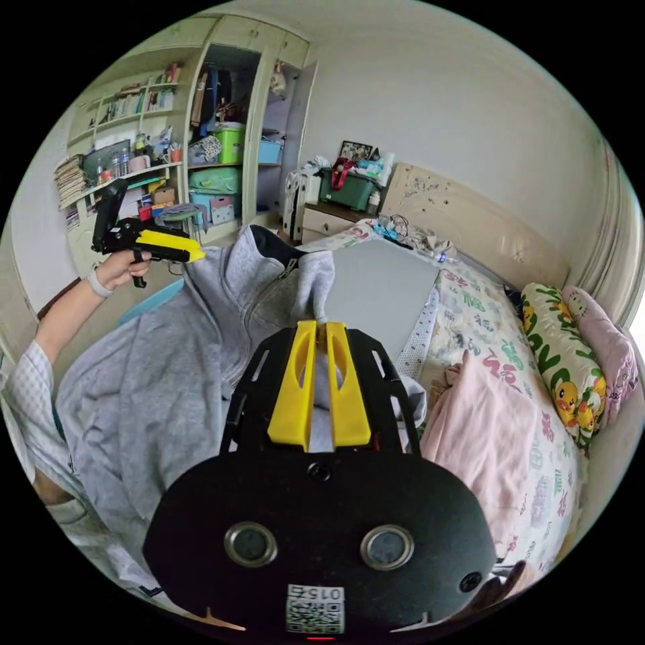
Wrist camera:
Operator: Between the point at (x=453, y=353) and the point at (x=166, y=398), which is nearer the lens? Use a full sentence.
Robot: Measured from the camera, the closer of the point at (x=166, y=398) and the point at (x=453, y=353) is the point at (x=166, y=398).
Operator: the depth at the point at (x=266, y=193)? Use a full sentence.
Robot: From where the picture was taken, the point at (x=266, y=193) is about 240.6 centimeters away.
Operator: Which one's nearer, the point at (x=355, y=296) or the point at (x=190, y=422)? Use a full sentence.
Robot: Between the point at (x=190, y=422) and the point at (x=355, y=296), the nearer to the camera turns out to be the point at (x=190, y=422).
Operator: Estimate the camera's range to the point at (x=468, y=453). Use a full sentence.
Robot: From the lens, the point at (x=468, y=453) is about 23.8 centimeters away.
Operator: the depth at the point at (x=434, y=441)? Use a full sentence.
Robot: The range from the camera to the point at (x=434, y=441) is 27.6 centimeters.
